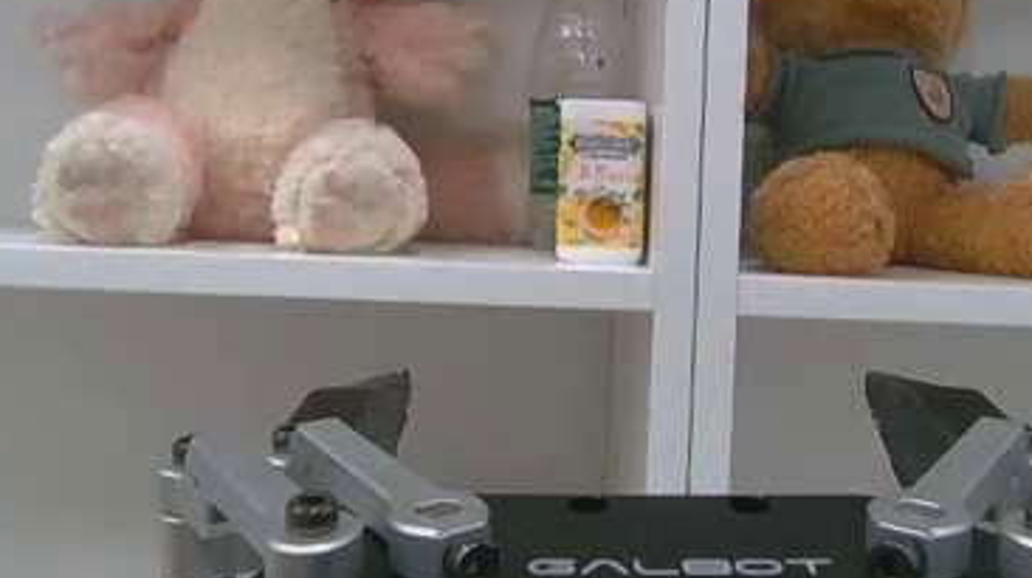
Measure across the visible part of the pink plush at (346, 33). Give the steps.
True span ≈ 21.6 cm
Edge pixels: (102, 7), (492, 49)
Span in pixels = sqrt((492 - 102)^2 + (49 - 7)^2) = 392 px
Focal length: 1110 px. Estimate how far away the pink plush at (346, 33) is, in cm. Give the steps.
Distance = focal length * true span / span in pixels = 1110 * 21.6 / 392 = 61.2 cm
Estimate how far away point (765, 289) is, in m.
0.51
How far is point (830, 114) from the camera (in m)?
0.63
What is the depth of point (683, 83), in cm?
50.6
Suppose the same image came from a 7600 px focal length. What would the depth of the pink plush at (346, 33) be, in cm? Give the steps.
Distance = focal length * true span / span in pixels = 7600 * 21.6 / 392 = 418.8 cm
